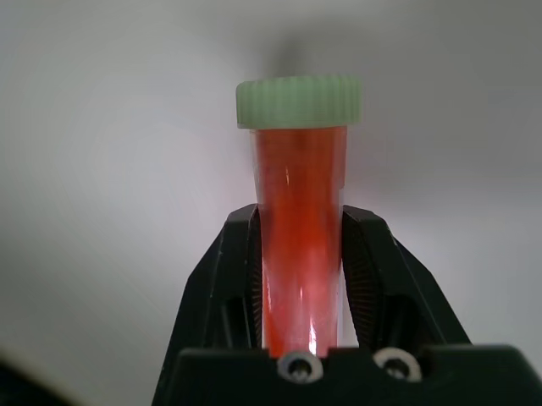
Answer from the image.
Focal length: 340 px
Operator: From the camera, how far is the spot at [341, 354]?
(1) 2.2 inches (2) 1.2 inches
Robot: 1
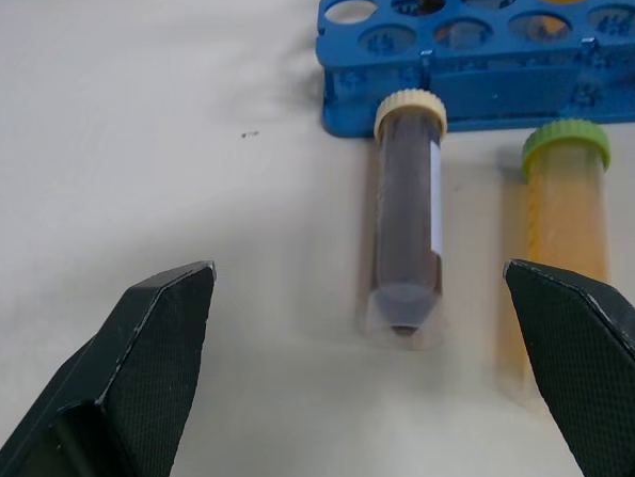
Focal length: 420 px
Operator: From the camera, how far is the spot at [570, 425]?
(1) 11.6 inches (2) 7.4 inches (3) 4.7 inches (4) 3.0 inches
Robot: 4
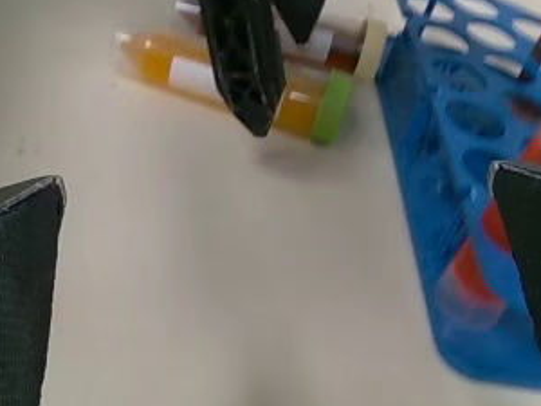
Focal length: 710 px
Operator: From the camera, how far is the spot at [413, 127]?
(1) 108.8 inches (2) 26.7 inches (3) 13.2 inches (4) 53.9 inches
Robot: 3
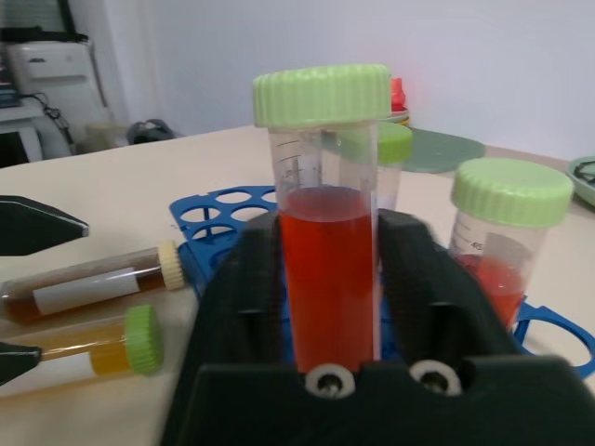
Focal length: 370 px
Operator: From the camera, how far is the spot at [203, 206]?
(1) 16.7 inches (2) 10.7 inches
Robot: 2
